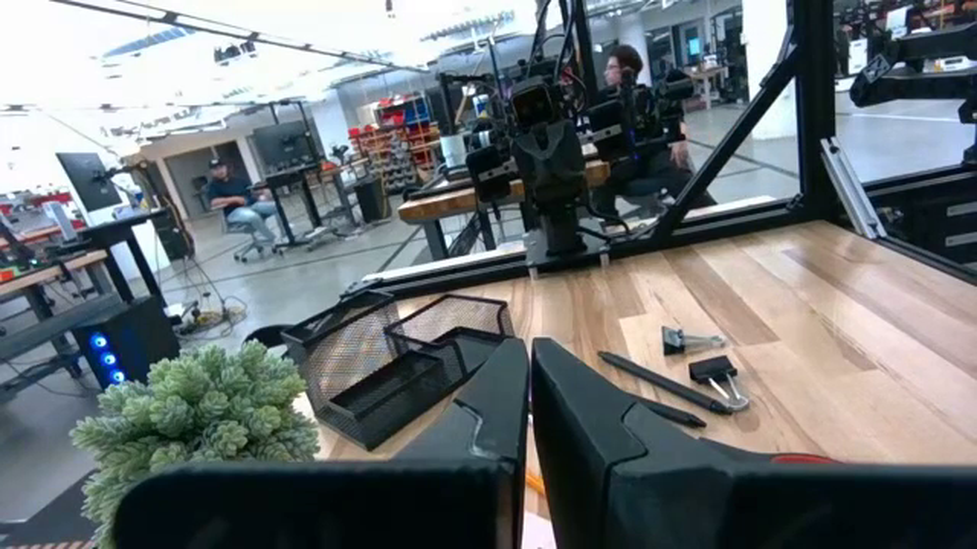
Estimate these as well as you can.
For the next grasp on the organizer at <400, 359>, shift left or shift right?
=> left
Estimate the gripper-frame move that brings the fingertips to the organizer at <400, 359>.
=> 10.7 cm left, 20.2 cm down and 36.5 cm forward
